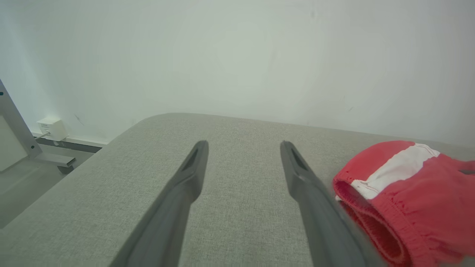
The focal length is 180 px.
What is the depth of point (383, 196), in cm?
17.6
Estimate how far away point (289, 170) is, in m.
0.090
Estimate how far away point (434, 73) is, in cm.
48.5
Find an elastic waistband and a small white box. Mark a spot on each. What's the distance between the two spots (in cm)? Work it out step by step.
Elastic waistband: at (371, 214), depth ≈ 17.5 cm
Small white box: at (52, 128), depth ≈ 76.2 cm
Gap in the image plane ≈ 96.4 cm
Depth gap = 76.2 − 17.5 = 58.7 cm
Distance = √(gap in the image plane² + depth gap²) = √(96.4² + 58.7²) = 112.9 cm
